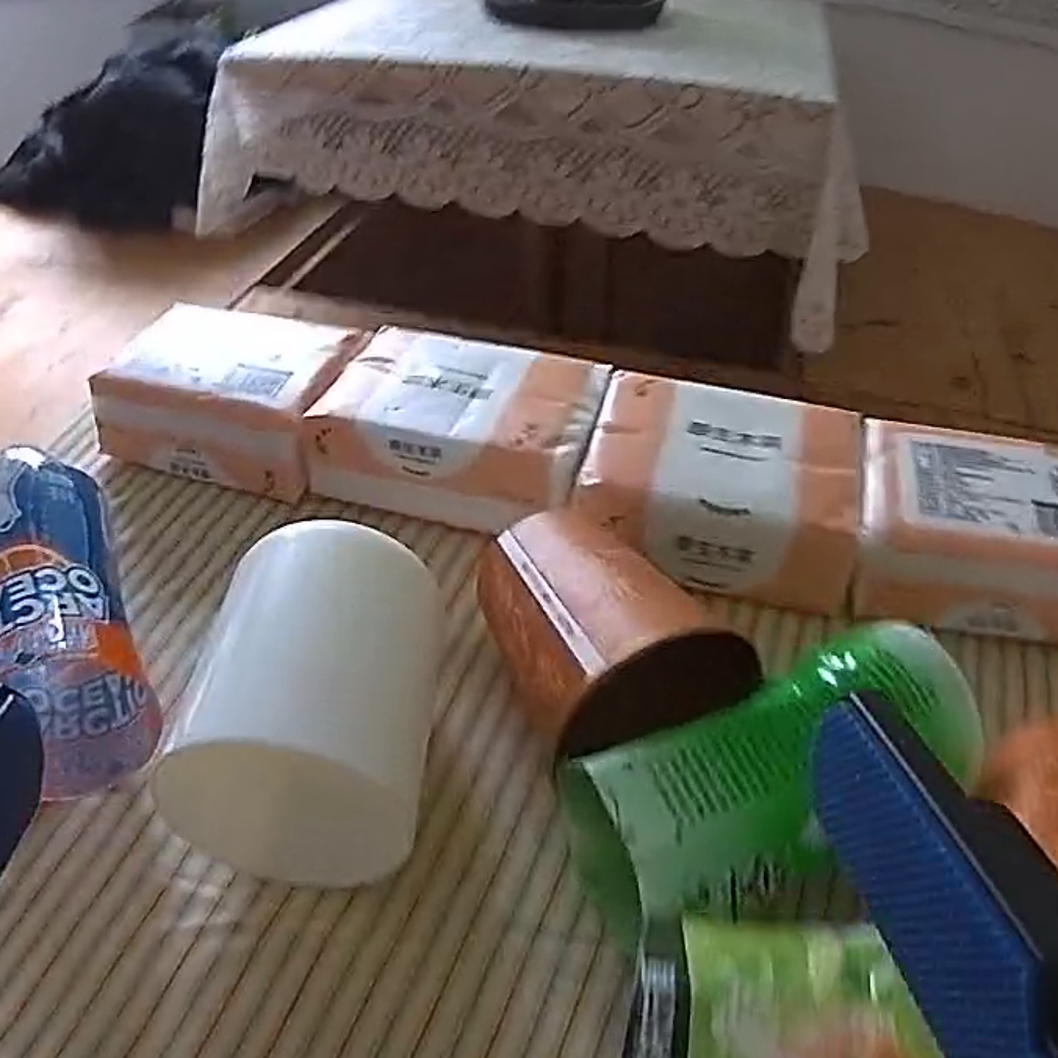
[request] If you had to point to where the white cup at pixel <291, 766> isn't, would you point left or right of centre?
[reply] right
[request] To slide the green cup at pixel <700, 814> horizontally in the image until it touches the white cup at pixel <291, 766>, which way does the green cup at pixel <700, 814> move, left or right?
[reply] left
